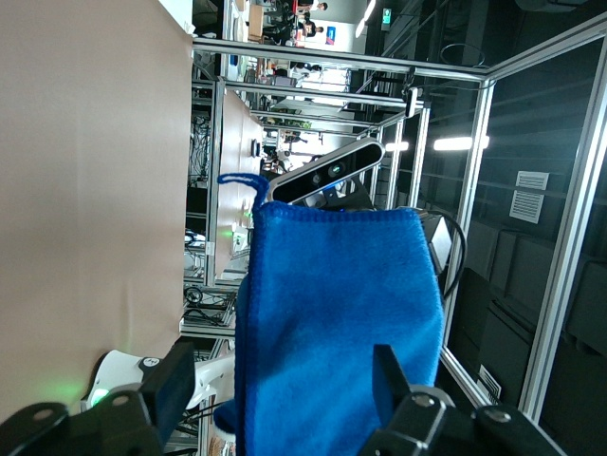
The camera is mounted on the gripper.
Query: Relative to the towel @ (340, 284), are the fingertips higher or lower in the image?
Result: lower
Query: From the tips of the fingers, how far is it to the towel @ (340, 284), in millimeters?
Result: 48
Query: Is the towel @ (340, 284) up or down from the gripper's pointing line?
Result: up
